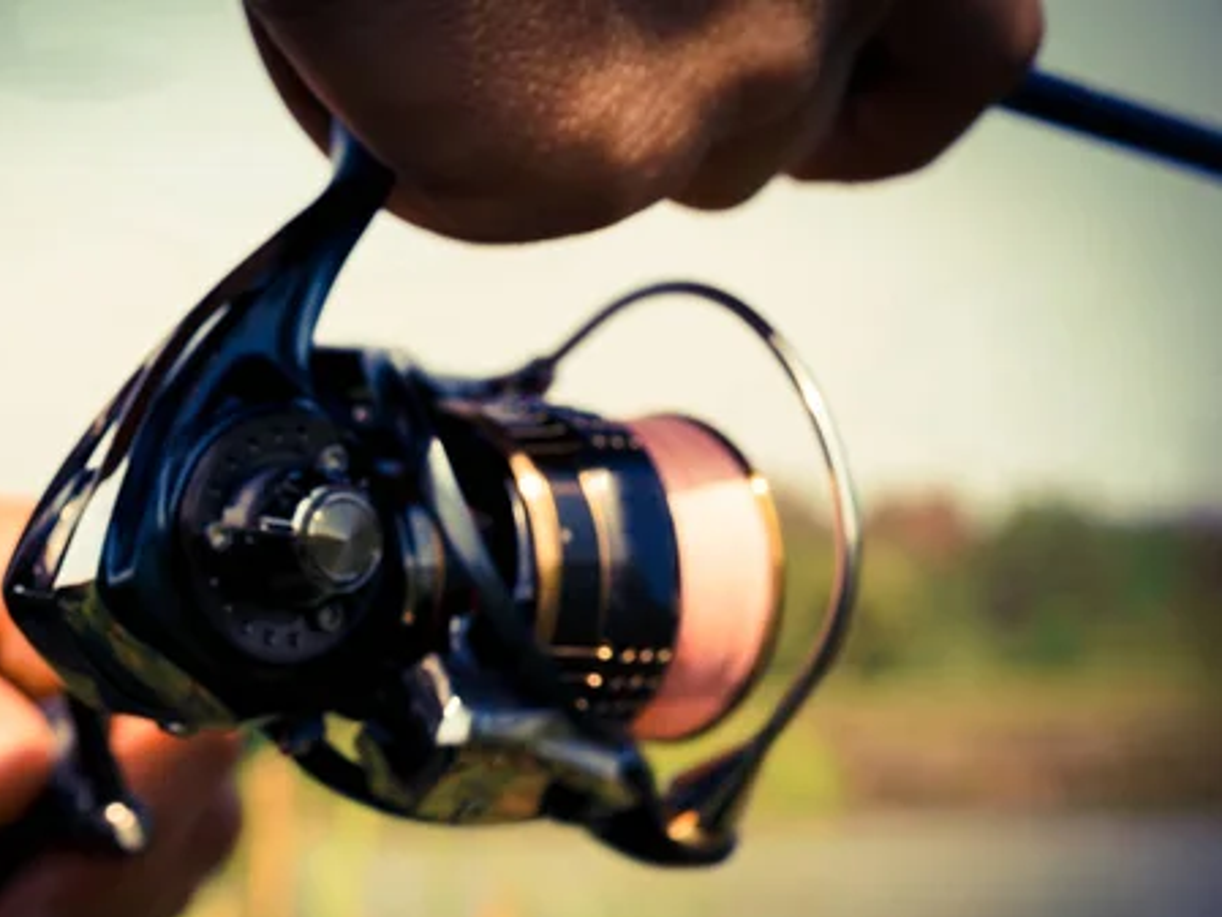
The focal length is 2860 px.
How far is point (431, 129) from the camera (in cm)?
36.5
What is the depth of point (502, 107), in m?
0.36
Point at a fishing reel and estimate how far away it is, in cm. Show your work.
Pixel: (401, 580)
Endpoints: (17, 556), (850, 605)
Size in the image = √((850 − 17)² + (605 − 556)²) = 834 px
True size ≈ 12.0 cm
Distance from the camera = focal length × true size ÷ size in the image = 2860 × 12.0 ÷ 834 = 41.2 cm
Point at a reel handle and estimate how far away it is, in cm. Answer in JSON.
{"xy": [42, 825], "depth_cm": 48.0}
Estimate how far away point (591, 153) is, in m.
0.37
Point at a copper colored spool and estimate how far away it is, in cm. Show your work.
Pixel: (711, 575)
Endpoints: (711, 428), (711, 725)
Size in the image = 725 − 428 = 297 px
True size ≈ 4.6 cm
Distance from the camera = focal length × true size ÷ size in the image = 2860 × 4.6 ÷ 297 = 44.3 cm
